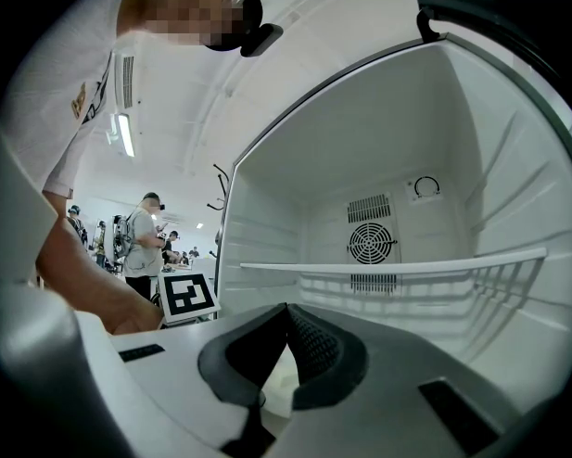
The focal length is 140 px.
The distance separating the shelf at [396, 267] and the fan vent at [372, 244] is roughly 18.8 centimetres.
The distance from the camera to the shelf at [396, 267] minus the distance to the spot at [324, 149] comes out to -14.2 centimetres.
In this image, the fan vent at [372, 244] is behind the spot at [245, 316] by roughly 17.1 centimetres.
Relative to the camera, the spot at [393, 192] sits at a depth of 24.0 centimetres.
